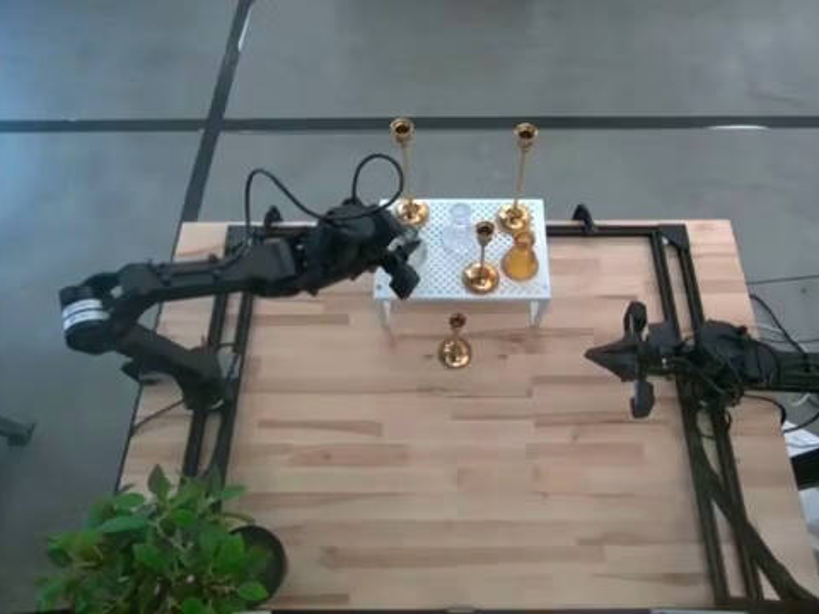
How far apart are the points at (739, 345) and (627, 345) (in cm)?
16.2
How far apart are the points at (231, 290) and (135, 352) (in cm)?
17.4
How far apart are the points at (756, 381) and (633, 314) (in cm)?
20.9
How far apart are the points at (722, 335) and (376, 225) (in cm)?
53.5
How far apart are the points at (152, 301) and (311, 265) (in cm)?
20.5
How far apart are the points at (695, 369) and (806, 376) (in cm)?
17.6
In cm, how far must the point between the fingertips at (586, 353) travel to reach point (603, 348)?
2.9
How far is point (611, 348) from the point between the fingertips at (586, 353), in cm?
4.2
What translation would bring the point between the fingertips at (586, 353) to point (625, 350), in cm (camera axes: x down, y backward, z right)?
-0.6, 0.7, 6.3
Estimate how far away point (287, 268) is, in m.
0.75
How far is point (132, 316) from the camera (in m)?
0.69
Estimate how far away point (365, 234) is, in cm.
83.0
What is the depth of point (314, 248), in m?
0.76
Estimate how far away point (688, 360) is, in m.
0.86
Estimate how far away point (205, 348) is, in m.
0.92
